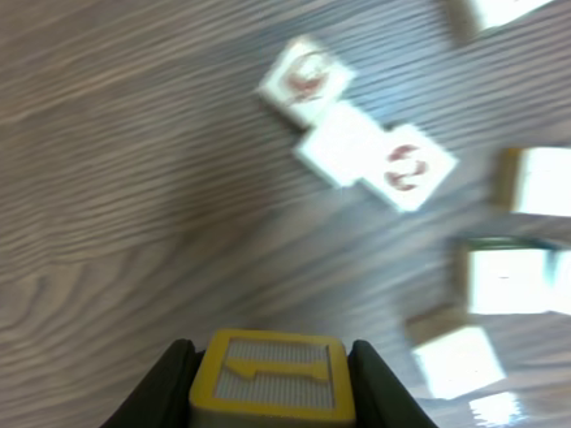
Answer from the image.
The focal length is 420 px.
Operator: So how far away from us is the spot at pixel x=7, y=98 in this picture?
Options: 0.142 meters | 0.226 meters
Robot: 0.226 meters
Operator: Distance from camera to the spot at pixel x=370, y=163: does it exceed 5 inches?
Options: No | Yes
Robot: Yes
